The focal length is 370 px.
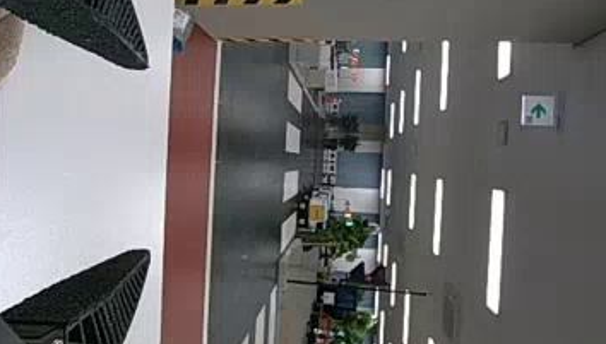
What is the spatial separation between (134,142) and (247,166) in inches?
149.99

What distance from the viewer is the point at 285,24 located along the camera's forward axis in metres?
2.518

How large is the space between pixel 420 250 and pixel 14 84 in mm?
7855

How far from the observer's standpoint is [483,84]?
4.448 m

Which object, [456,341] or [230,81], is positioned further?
[456,341]

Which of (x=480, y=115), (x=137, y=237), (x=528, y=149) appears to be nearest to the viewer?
(x=137, y=237)

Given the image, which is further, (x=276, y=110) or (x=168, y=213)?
(x=276, y=110)

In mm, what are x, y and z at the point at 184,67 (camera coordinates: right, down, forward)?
(-823, -722, 2517)

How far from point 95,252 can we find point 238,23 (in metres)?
2.344

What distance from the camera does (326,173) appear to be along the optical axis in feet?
41.747

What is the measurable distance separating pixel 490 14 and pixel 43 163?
2.500 meters

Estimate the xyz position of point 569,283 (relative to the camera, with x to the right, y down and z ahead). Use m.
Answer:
(1.852, 0.773, 2.640)

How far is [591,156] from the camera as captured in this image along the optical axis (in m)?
2.446

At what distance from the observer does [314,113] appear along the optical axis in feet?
36.888

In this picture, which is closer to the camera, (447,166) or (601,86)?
(601,86)

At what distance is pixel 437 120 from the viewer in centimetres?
667.1

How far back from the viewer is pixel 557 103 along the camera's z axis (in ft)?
9.104

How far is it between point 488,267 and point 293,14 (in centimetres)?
335.1

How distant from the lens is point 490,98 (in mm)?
4225

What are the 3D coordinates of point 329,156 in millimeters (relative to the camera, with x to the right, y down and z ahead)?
(887, -533, 12650)

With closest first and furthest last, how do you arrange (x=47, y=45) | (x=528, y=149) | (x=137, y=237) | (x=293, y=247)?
(x=47, y=45), (x=137, y=237), (x=528, y=149), (x=293, y=247)

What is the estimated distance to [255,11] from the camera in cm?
230.4

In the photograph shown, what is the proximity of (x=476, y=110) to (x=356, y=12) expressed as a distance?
2.994 metres
